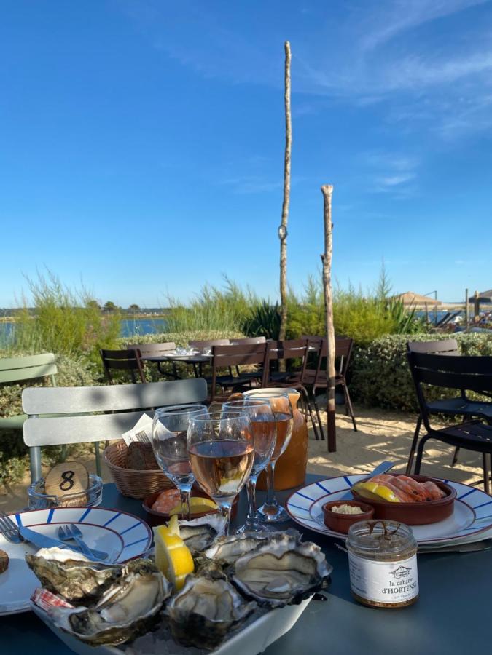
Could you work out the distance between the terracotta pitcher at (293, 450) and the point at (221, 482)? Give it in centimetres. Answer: Taking depth into account, the terracotta pitcher at (293, 450) and the point at (221, 482) are 32.9cm apart.
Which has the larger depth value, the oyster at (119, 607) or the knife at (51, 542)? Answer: Looking at the oyster at (119, 607) and the knife at (51, 542), the one further back is the knife.
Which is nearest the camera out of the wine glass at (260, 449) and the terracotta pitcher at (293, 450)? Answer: Looking at the wine glass at (260, 449) and the terracotta pitcher at (293, 450), the camera sits closer to the wine glass.
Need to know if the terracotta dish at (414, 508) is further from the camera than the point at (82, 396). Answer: no
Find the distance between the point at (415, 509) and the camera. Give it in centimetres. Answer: The z-distance from the camera to the point at (415, 509) is 94.3cm.
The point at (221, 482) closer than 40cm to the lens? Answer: no
